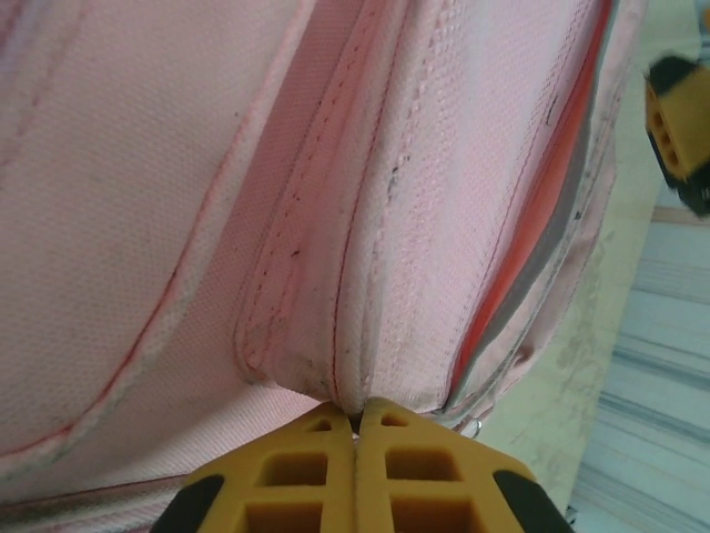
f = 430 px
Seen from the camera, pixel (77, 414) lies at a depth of 3.4 in.
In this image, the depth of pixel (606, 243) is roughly 19.1 in.
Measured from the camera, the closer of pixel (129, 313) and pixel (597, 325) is pixel (129, 313).
